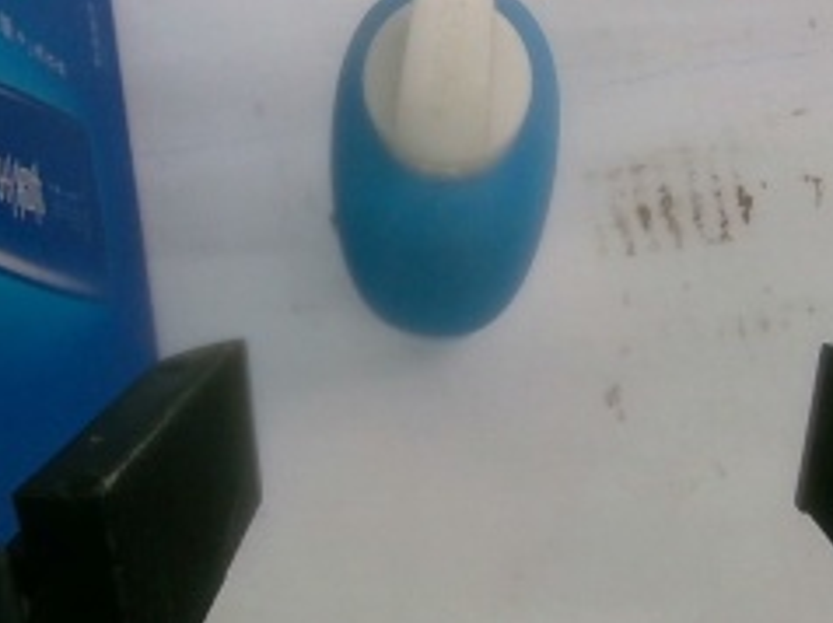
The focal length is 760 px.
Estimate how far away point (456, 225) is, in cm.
16.3
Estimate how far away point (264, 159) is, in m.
0.331
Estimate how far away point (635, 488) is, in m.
0.340
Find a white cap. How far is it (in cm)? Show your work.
Location: (446, 71)
Opposite edges: (402, 12), (495, 157)
Size in pixels = √((495 - 402)² + (157 - 12)²) = 172 px
Physical size ≈ 3.1 cm
Depth = focal length × physical size / size in pixels = 760 × 3.1 / 172 = 13.7 cm
